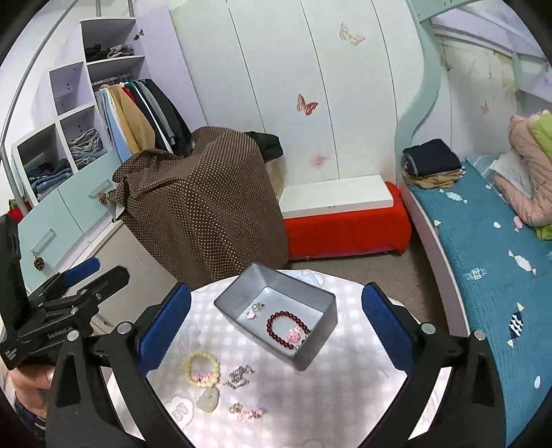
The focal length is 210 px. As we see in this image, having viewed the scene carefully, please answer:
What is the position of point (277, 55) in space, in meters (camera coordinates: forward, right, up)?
(0.896, 0.008, 0.925)

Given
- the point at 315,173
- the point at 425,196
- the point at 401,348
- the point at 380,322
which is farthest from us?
the point at 315,173

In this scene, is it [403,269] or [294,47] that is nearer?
[294,47]

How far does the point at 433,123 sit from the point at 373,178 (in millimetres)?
547

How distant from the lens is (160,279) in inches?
36.55

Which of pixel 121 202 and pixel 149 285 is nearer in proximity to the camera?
pixel 121 202

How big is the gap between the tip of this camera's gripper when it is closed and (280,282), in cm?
18.8

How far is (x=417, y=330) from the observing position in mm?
62

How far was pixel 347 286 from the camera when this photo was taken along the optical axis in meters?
0.316

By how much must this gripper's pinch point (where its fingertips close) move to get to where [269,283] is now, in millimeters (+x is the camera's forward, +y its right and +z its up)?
(215, -11, -61)

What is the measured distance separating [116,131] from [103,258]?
59.1cm

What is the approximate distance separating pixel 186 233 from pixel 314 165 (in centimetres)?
88.2

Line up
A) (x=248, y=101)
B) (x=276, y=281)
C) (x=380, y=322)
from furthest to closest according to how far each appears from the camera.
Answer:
(x=248, y=101), (x=276, y=281), (x=380, y=322)

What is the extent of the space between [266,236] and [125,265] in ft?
2.173

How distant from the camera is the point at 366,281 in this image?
1.079 metres

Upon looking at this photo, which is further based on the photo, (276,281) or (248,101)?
(248,101)

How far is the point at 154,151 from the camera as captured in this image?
89.9 centimetres

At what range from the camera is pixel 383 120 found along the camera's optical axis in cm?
99.9

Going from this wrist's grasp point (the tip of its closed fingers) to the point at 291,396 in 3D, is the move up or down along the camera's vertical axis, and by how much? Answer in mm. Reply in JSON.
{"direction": "down", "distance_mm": 178}

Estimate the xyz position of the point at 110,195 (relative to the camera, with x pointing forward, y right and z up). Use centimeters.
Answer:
(69.9, -70.2, 12.5)

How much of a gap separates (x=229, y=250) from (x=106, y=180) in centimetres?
69.1

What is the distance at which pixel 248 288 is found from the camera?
32.9 centimetres

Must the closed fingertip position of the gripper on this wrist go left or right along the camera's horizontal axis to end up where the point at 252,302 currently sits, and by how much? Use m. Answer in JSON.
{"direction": "left", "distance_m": 0.041}

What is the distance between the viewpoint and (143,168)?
2.766 feet

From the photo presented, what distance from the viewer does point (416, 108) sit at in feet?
2.872

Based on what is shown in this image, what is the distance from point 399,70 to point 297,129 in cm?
72.2

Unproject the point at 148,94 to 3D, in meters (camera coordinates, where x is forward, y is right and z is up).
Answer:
(0.882, -0.721, 0.738)
